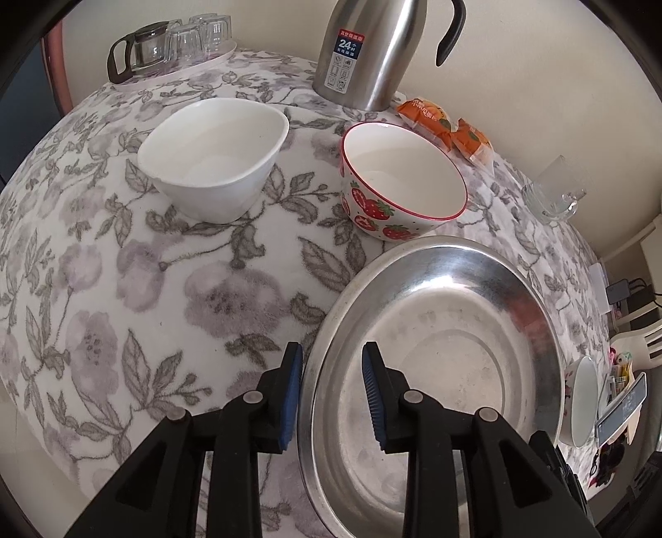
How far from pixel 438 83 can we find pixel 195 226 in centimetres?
48.3

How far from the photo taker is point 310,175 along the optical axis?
0.749 feet

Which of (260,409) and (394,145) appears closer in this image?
(260,409)

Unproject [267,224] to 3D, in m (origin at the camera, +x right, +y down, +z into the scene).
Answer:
(-0.051, -0.049, 0.199)

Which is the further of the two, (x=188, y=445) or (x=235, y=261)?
(x=235, y=261)

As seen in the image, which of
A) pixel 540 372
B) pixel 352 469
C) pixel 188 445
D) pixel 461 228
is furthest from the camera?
pixel 461 228

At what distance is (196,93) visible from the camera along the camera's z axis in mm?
252

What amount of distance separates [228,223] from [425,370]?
0.187 meters

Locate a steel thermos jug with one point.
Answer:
(372, 50)

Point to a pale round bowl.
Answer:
[584, 402]

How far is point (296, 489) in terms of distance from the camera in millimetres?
131

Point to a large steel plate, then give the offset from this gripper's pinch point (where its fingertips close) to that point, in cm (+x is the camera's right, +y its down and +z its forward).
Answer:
(447, 356), offset (8.6, 1.7, 3.6)

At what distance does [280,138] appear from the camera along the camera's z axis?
0.155m

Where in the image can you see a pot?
(148, 50)

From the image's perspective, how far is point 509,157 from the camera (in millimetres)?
395

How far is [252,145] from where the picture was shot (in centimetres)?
20.3

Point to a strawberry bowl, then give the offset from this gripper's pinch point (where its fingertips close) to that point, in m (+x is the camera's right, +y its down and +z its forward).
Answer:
[401,178], offset (0.074, -0.144, 0.108)

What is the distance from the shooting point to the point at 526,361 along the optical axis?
0.550 ft

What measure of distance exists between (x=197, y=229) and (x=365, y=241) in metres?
0.141

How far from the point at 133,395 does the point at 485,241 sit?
36.9 cm

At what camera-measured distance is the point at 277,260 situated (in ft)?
0.622

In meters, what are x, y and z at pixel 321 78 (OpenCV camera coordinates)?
(-0.012, -0.294, 0.274)

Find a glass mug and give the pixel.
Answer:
(554, 190)
